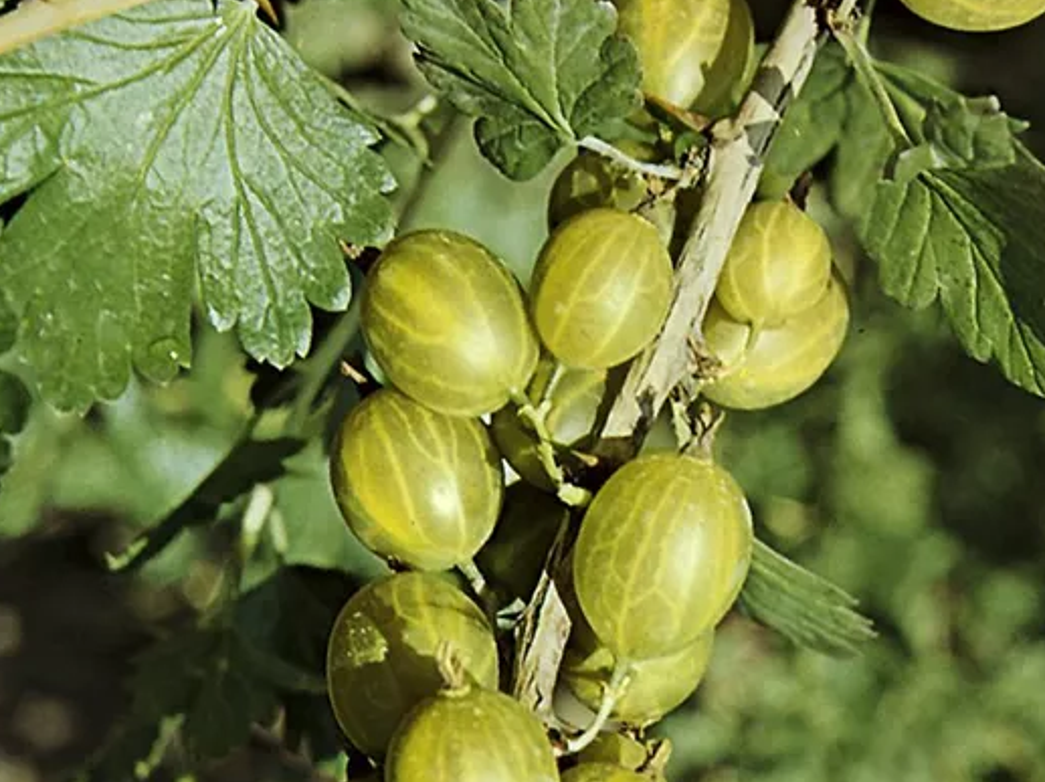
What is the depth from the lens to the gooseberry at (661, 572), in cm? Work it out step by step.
Opposite edges: (660, 453), (660, 658)
True span across the line of sight ≈ 2.0 cm
Apparent span = 658 - 453 = 205 px
Focal length ≈ 3610 px
Depth = focal length · true span / apparent span = 3610 · 2.0 / 205 = 35.2 cm
